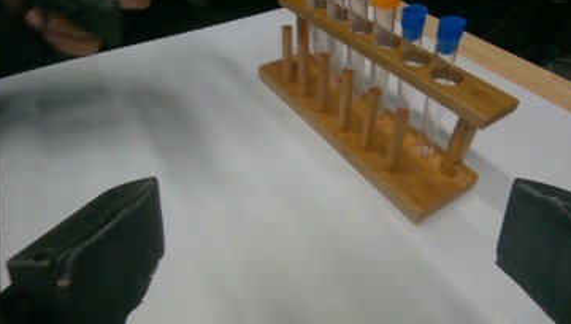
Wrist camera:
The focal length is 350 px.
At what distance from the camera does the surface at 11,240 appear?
I'd estimate 0.255 meters.
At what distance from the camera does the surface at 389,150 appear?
I'd estimate 0.256 meters.
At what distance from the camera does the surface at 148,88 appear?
I'd estimate 0.389 meters.
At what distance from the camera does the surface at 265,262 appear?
I'd estimate 0.235 meters.
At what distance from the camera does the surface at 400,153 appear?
I'd estimate 0.285 meters.
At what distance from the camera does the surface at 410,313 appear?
I'd estimate 0.207 meters.
